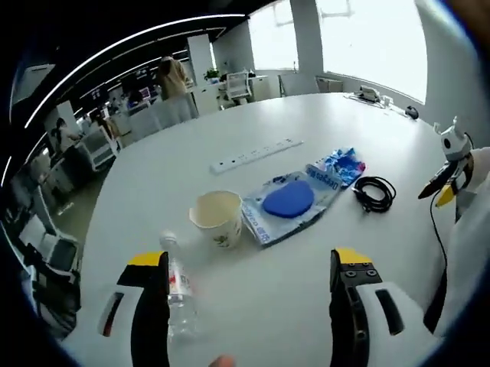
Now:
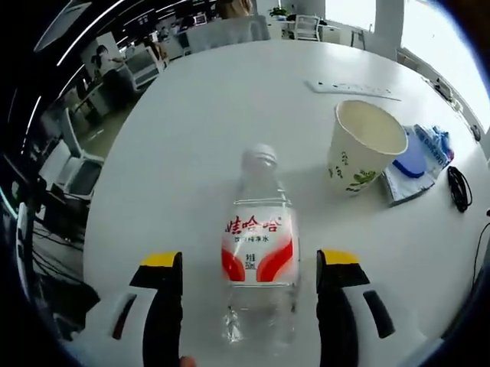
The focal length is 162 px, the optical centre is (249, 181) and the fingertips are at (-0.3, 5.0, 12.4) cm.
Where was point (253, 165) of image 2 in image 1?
[165, 244]
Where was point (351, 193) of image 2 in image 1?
[225, 247]
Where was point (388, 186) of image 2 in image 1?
[255, 235]
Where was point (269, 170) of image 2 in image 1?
[172, 245]
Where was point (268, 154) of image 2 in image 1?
[171, 237]
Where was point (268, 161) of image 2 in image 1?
[171, 241]
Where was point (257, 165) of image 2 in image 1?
[166, 244]
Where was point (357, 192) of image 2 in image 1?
[229, 246]
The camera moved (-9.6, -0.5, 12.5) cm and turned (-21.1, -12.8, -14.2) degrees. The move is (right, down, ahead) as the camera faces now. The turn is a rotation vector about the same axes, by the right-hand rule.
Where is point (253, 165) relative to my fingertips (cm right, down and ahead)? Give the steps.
Same point in image 1: (165, 244)
Lens distortion: too large to triangulate
Depth ~ 13.1 cm
Right of the camera = (x - centre x) * depth / focal length = (253 - 249) * 13.1 / 162 = 0.3 cm
Down from the camera = (y - centre y) * depth / focal length = (165 - 181) * 13.1 / 162 = -1.3 cm
Offset = (right, down, depth) - fingertips = (0.3, -1.3, 13.1) - (-0.3, 5.0, 12.4) = (0.6, -6.3, 0.7) cm
Would closing now pinch that exact spot? no
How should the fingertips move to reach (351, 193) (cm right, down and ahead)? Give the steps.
Same point in image 1: (225, 247)
Lens distortion: too large to triangulate
Depth ~ 14.0 cm
Right of the camera ~ 10.3 cm
Down from the camera ~ 1.2 cm
Offset = (right, down, depth) - fingertips = (10.3, 1.2, 14.0) - (-0.3, 5.0, 12.4) = (10.6, -3.8, 1.6) cm
Would closing now pinch that exact spot? no
